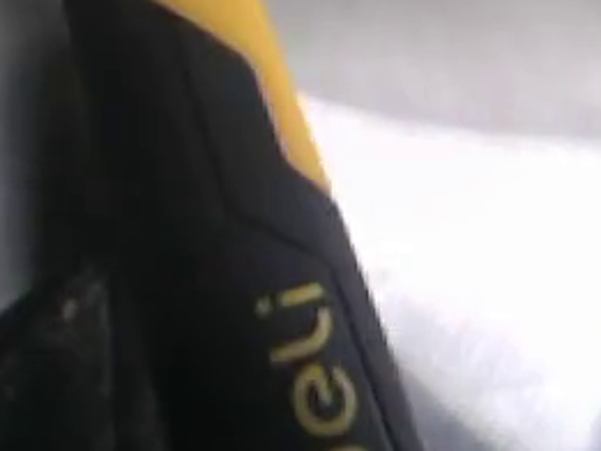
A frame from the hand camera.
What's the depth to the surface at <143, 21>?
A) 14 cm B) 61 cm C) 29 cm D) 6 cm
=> A
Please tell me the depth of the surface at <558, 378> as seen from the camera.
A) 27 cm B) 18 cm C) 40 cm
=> B
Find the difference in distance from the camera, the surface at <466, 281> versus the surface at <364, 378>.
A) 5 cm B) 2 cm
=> A
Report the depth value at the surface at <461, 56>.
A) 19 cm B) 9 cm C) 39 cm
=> A
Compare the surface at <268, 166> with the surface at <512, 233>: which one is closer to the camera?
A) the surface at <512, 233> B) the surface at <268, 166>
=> B
